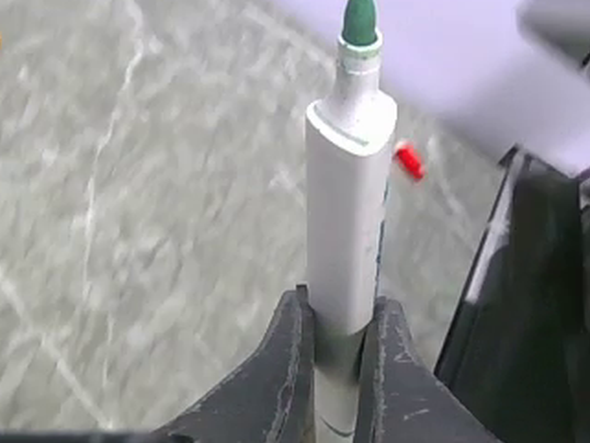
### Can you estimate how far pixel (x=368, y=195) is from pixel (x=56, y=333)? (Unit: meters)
0.33

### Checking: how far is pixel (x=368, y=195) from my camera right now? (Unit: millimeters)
113

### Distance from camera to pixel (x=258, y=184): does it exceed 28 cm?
Yes

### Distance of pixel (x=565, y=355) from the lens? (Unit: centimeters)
19

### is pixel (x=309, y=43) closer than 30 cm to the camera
No

